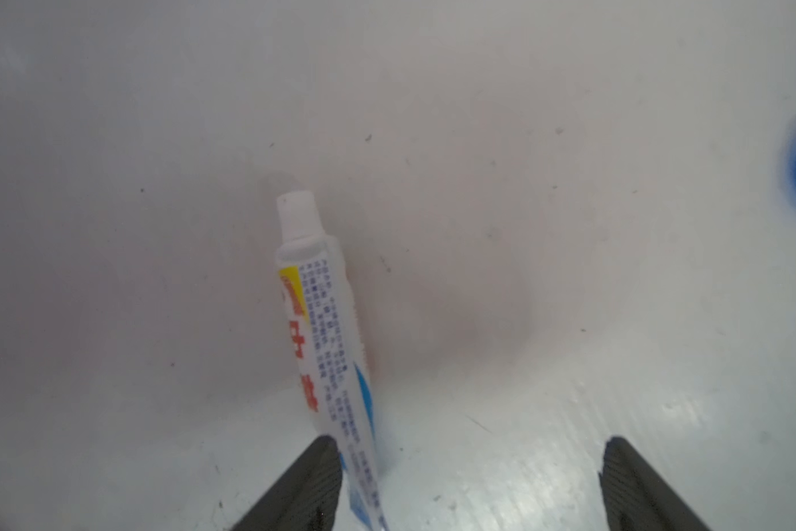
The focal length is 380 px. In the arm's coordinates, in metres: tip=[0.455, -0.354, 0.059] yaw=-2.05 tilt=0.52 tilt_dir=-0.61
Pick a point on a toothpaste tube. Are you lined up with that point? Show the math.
Toothpaste tube: pixel (323, 339)
Going straight down, the gripper lands at: (446, 396)
Gap right in the image ≈ -0.036 m
Gap up in the image ≈ 0.022 m
Image right, in the arm's axes = (cos(yaw), sin(yaw)) = (cos(-2.05), sin(-2.05)) = (-0.461, -0.887)
Image up, in the arm's axes = (-sin(yaw), cos(yaw)) = (0.887, -0.461)
Move = gap right × image right + gap up × image up = -0.036 × (-0.461, -0.887) + 0.022 × (0.887, -0.461) = (0.036, 0.022) m
Target = tip + move = (0.455, -0.354) + (0.036, 0.022) = (0.491, -0.332) m
Length of the move = √(0.036² + 0.022²) = 0.042 m
Lined up (within 0.02 m)? 0.042 ≥ 0.02, so no
